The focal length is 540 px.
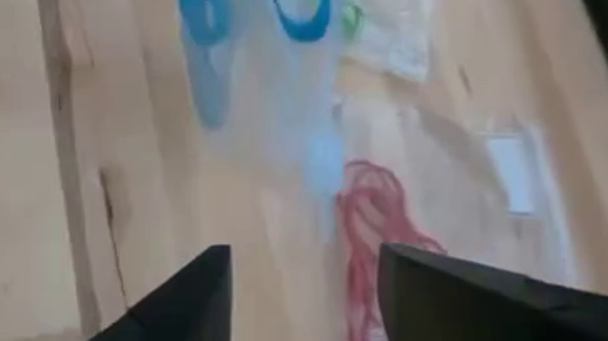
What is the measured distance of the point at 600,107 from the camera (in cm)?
37.4

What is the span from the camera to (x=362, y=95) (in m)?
0.297

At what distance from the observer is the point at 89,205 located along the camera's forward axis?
0.726ft

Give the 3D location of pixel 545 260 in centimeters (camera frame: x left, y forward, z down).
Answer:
(-13.3, 31.2, 5.0)

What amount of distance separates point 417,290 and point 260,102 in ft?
0.622

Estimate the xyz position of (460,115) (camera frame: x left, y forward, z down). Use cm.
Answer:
(-8.9, 32.1, -3.2)

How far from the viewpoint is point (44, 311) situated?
20.2 centimetres

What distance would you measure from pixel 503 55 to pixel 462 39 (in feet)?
0.102

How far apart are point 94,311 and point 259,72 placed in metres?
0.139

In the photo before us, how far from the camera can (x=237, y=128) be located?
0.260 meters

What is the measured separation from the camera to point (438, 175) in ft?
0.981

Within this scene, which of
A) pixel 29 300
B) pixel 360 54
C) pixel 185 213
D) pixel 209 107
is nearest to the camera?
pixel 29 300

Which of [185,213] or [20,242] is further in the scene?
[185,213]

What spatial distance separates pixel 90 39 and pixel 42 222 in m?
0.089

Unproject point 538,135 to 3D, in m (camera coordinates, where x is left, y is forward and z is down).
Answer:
(-0.142, 0.342, -0.021)

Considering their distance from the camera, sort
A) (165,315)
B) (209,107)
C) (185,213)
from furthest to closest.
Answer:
(209,107) > (185,213) > (165,315)

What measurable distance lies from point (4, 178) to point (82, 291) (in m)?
0.057

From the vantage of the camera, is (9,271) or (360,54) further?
(360,54)

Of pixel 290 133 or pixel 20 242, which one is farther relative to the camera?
pixel 290 133

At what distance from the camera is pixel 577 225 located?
33.2cm

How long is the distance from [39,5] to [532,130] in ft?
0.932

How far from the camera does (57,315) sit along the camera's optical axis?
0.669 ft

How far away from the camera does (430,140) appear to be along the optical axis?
0.306 meters
